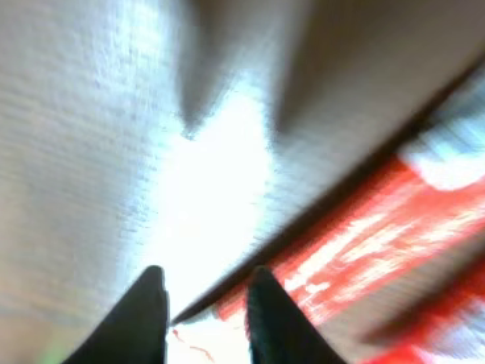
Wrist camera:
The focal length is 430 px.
Relative to the end effector, the packet located at column 411, row 203 falls on the right.
Depth-wise, along the approach, the packet located at column 411, row 203 lies in front of the fingers by 2 cm.
